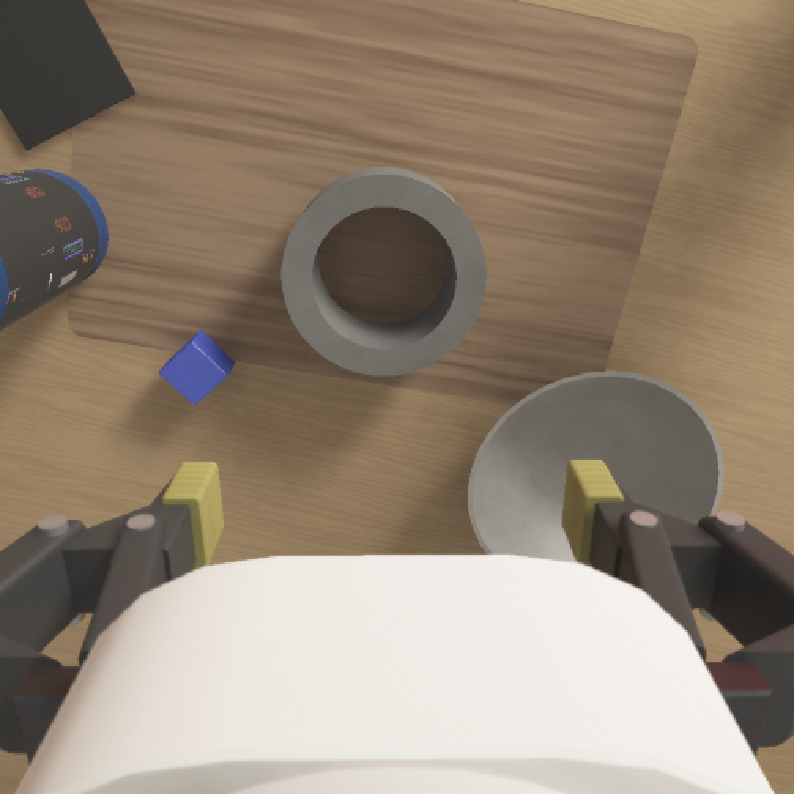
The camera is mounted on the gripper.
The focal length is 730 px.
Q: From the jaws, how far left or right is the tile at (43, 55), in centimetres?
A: left: 18.2 cm
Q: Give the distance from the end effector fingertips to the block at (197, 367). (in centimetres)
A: approx. 29.3 cm
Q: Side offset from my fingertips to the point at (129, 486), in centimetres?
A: left: 17.1 cm
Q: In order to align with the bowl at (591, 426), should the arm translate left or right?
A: right
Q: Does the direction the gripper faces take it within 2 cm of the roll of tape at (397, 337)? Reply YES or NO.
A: NO
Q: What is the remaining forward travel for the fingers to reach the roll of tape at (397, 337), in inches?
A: approx. 10.1 in
